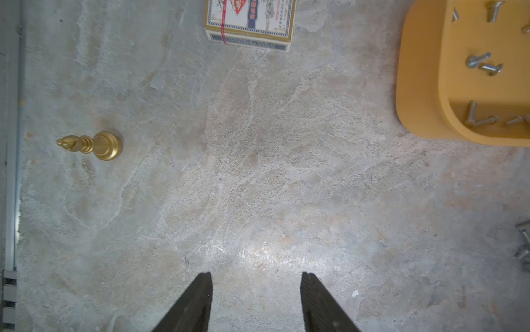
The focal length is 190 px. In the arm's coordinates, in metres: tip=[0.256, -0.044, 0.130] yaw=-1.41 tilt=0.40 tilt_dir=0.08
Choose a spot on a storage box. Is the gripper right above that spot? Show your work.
Storage box: pixel (256, 23)
Going straight down, the gripper lands at: (255, 212)
Error right in the image ≈ 0.003 m
Error up in the image ≈ 0.181 m
Image right, in the arm's axes = (cos(yaw), sin(yaw)) = (cos(-1.41), sin(-1.41)) = (0.160, -0.987)
Image up, in the arm's axes = (-sin(yaw), cos(yaw)) = (0.987, 0.160)
Move = error right × image right + error up × image up = 0.003 × (0.160, -0.987) + 0.181 × (0.987, 0.160) = (0.179, 0.026) m
Target = tip + move = (0.256, -0.044) + (0.179, 0.026) = (0.435, -0.018) m
Distance to move = √(0.179² + 0.026²) = 0.181 m
Lined up (within 0.02 m)? 0.181 ≥ 0.02, so no
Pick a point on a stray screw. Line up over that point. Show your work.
Stray screw: pixel (472, 108)
Going straight down, the gripper lands at: (255, 212)
Error right in the image ≈ 0.236 m
Error up in the image ≈ 0.108 m
Image right, in the arm's axes = (cos(yaw), sin(yaw)) = (cos(-1.41), sin(-1.41)) = (0.160, -0.987)
Image up, in the arm's axes = (-sin(yaw), cos(yaw)) = (0.987, 0.160)
Move = error right × image right + error up × image up = 0.236 × (0.160, -0.987) + 0.108 × (0.987, 0.160) = (0.144, -0.216) m
Target = tip + move = (0.256, -0.044) + (0.144, -0.216) = (0.400, -0.260) m
Distance to move = √(0.144² + (-0.216)²) = 0.260 m
Lined up to begin with (within 0.02 m)? 0.260 ≥ 0.02, so no
